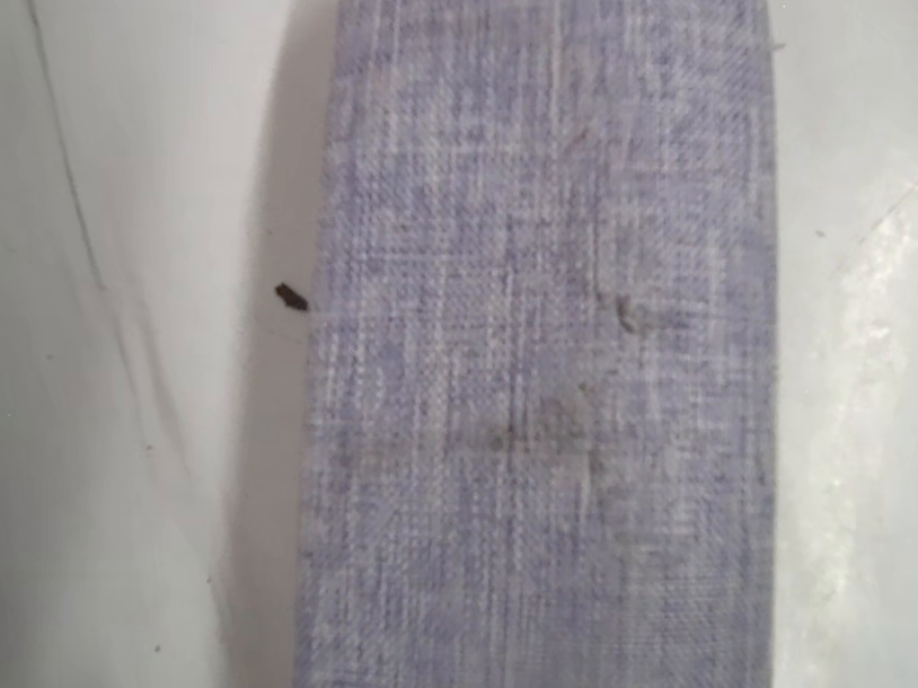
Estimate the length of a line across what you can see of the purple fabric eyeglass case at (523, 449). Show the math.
True size ≈ 5.6 cm
Edge pixels: (308, 445), (775, 454)
Apparent size = sqrt((775 - 308)^2 + (454 - 445)^2) = 467 px
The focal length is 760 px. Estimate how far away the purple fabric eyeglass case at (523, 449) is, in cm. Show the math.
Distance from the camera = focal length * true size / apparent size = 760 * 5.6 / 467 = 9.1 cm
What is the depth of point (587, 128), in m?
0.09
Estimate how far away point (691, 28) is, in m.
0.09
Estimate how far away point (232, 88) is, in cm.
12.8
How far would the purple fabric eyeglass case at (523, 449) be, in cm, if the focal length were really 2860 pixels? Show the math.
Distance from the camera = focal length * true size / apparent size = 2860 * 5.6 / 467 = 34.3 cm
